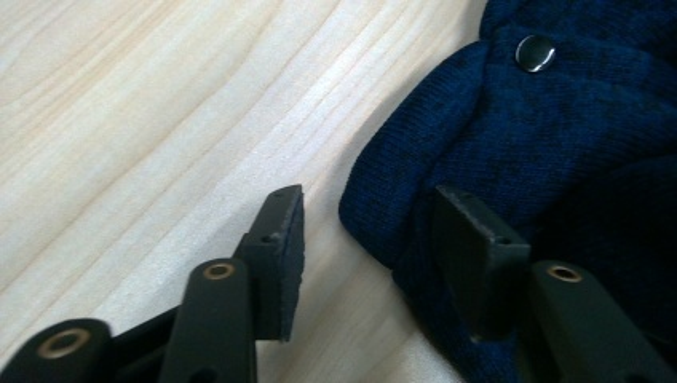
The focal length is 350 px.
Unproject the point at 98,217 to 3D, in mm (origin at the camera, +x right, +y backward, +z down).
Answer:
(-78, -112, 8)

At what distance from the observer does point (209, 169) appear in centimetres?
11.8

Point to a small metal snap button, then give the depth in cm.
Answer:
(535,51), 11.6 cm

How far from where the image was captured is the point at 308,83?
12.9cm

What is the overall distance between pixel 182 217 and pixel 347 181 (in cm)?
5.5

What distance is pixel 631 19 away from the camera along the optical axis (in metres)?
0.12

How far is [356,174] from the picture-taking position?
11.2 cm

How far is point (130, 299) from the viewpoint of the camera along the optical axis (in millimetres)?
107

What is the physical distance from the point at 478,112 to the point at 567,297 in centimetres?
6.0

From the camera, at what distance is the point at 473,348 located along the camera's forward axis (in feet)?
0.29

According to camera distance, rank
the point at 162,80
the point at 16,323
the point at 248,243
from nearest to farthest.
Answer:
the point at 248,243, the point at 16,323, the point at 162,80

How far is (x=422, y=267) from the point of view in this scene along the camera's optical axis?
0.09 meters

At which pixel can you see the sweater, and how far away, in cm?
(511, 144), 9.8 cm

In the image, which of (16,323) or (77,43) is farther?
(77,43)

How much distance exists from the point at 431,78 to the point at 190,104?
3.29 inches

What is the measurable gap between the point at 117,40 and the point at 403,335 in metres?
0.15

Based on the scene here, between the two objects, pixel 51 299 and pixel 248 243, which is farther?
pixel 51 299

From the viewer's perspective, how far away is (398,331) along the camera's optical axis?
0.11 m

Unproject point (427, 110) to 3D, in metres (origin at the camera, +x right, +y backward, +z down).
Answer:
(0.025, -0.100, -0.023)
